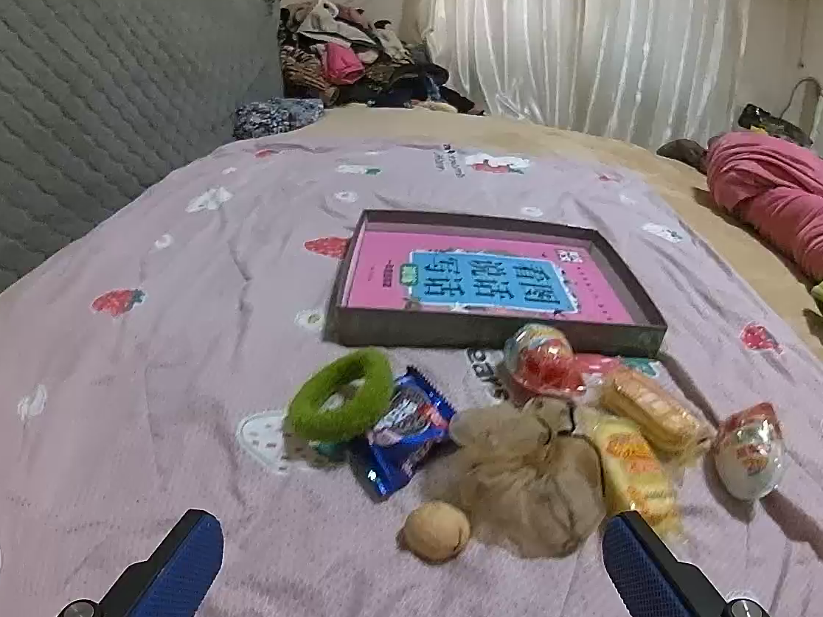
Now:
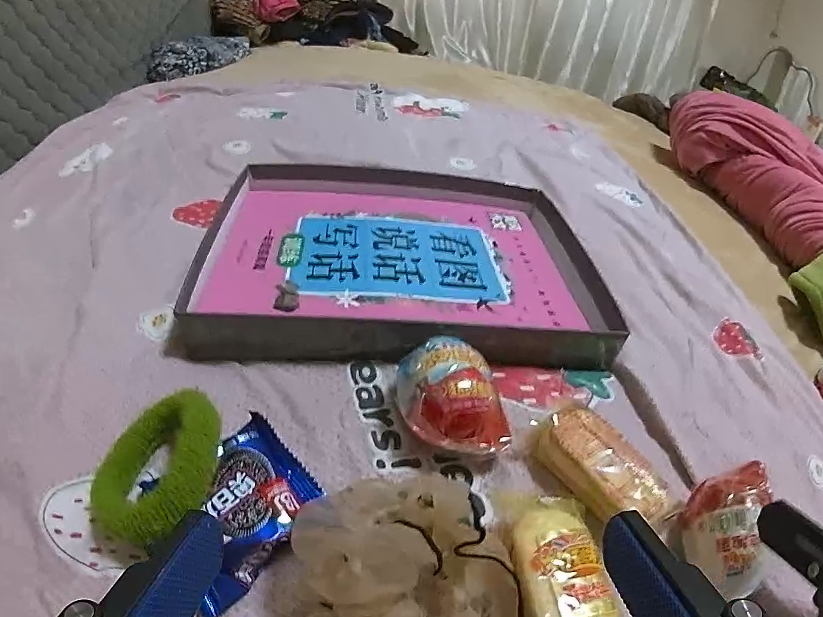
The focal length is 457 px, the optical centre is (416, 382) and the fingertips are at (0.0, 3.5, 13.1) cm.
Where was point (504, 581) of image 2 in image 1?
[590, 458]
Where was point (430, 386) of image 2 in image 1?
[529, 351]
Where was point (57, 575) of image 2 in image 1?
[251, 473]
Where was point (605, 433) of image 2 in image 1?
[651, 384]
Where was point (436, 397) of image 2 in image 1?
[534, 358]
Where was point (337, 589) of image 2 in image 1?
[484, 454]
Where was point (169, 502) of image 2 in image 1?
[365, 407]
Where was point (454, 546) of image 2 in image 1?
[558, 430]
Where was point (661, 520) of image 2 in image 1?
[695, 441]
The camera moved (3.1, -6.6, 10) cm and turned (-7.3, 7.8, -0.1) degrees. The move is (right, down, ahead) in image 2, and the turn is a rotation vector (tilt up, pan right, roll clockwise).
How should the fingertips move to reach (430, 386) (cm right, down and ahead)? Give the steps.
Match in image 1: (529, 351)
Lens distortion: small
Without the rotation = (529, 351) rotated by (7.3, -7.8, 0.1) degrees = (466, 293)
Shift in y = 293 − 386 = -93 px
Pixels from centre = 293 − 382 = -89 px
Depth = (focal length × move down − pixels from centre × move ahead) ÷ shift = (457 × (-6.6) − (-89) × 10) ÷ (-93) = (-3016.2 − (-890)) ÷ (-93) = -2126.2 ÷ (-93) = 22.9 cm
Right of the camera = (x − centre x) × depth ÷ focal length = (430 − 416) × 22.9 ÷ 457 = 0.7 cm
Down from the camera = (y − centre y) × depth ÷ focal length = (386 − 382) × 22.9 ÷ 457 = 0.2 cm
Offset = (right, down, depth) − fingertips = (0.7, 0.2, 22.9) − (0.0, 3.5, 13.1) = (0.7, -3.3, 9.8) cm
Between the fingers? no
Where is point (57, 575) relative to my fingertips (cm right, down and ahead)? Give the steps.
Match in image 1: (251, 473)
Lens distortion: too large to triangulate
Depth ≈ 14.6 cm
Right of the camera ≈ -16.5 cm
Down from the camera ≈ 8.8 cm
Offset = (right, down, depth) − fingertips = (-16.5, 8.8, 14.6) − (0.0, 3.5, 13.1) = (-16.5, 5.3, 1.5) cm
Between the fingers? no
